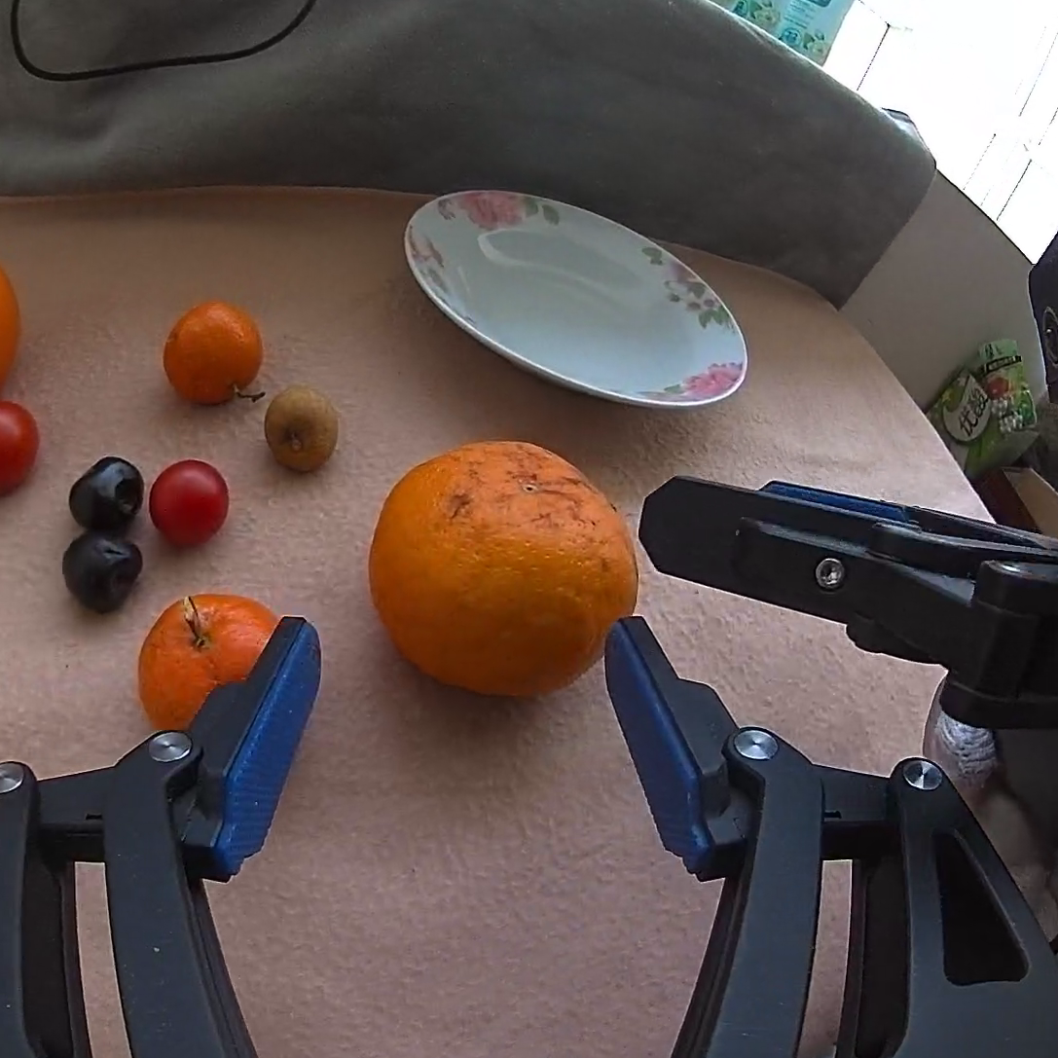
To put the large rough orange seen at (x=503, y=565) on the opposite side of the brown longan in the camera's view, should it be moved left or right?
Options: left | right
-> left
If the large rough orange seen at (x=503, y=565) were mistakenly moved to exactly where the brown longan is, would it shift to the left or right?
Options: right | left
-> left
